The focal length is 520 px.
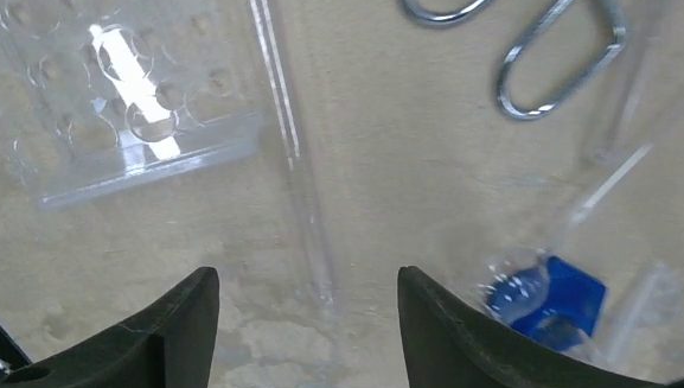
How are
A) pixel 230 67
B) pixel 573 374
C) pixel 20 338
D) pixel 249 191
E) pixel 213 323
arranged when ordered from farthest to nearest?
pixel 20 338 → pixel 249 191 → pixel 230 67 → pixel 213 323 → pixel 573 374

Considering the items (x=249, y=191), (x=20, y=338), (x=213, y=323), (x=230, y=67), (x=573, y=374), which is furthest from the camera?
(x=20, y=338)

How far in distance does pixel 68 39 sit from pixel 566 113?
181 mm

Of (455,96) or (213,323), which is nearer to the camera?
(213,323)

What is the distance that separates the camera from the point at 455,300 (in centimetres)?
11.4

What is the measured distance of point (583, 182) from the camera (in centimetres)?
21.3

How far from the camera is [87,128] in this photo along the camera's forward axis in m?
0.19

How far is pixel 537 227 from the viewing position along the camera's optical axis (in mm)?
220

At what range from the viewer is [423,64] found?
0.616 ft

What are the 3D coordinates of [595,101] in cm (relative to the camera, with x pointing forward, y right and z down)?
(19.9, 9.5, -3.4)

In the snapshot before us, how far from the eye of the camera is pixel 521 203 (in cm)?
21.5

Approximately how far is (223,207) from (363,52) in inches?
3.14

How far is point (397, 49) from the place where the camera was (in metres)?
0.18

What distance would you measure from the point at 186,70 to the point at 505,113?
117 millimetres

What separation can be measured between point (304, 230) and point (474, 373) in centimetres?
13.8

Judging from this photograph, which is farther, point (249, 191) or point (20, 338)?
point (20, 338)

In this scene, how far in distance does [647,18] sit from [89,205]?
0.22m

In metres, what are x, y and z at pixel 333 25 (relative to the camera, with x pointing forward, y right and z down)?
(0.179, -0.003, -0.057)

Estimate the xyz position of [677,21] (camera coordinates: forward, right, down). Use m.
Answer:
(0.189, 0.118, -0.060)

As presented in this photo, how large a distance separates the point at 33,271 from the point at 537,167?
212 millimetres

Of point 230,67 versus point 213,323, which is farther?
point 230,67

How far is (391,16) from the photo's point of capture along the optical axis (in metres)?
0.18

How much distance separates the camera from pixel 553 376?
69 mm
